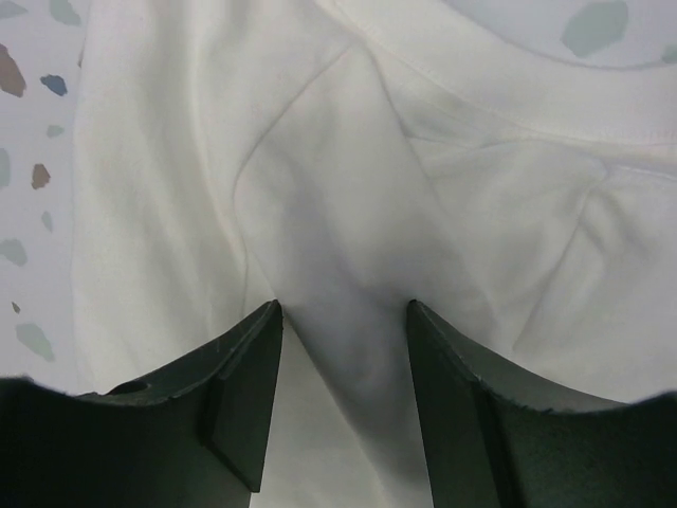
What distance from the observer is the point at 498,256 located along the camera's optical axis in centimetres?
14.3

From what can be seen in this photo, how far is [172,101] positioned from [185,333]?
8.8 cm

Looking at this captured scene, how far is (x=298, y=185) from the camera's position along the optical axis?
0.489 ft

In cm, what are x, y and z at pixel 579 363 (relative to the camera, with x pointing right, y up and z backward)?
(8.1, -3.6, -14.3)

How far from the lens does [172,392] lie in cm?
7.0

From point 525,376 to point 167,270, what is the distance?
13.2 centimetres

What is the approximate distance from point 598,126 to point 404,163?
0.203 feet

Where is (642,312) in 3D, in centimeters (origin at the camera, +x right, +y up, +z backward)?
(9.9, -1.7, -13.8)

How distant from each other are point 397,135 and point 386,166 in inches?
0.42

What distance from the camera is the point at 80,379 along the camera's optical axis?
0.18 m

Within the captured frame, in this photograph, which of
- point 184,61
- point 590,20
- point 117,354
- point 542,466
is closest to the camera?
point 542,466

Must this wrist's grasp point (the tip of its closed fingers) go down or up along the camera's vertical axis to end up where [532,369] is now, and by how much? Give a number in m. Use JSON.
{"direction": "down", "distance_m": 0.020}

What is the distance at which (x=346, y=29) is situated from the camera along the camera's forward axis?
0.14 metres

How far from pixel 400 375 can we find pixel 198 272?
8.6 centimetres

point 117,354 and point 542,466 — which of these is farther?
point 117,354

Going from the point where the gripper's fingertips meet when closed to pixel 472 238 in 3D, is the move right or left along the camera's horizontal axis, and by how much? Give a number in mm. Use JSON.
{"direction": "right", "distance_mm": 45}

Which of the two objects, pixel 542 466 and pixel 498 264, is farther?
pixel 498 264

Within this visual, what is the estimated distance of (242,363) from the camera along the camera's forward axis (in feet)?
0.31

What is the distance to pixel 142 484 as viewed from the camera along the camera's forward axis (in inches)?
2.20

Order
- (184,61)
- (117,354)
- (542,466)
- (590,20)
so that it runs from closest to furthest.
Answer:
(542,466)
(590,20)
(184,61)
(117,354)

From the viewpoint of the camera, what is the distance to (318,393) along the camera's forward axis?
16.4 centimetres

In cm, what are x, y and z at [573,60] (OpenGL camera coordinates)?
(7.1, 6.2, -12.9)

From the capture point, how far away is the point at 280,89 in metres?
0.14

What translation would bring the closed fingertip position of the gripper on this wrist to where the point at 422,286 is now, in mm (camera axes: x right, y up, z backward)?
(28, 9, 1)

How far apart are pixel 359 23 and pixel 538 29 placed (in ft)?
0.19

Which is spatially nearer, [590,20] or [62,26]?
[590,20]

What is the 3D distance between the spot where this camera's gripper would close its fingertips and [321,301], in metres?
0.009
